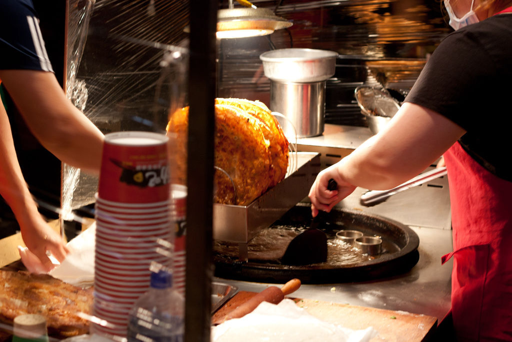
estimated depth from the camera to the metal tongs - 2.28 m
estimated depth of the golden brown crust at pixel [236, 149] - 2.05 m
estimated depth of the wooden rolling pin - 1.82 m
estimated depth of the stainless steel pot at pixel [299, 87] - 2.80 m
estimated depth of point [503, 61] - 1.74 m
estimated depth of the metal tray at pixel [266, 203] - 2.03 m
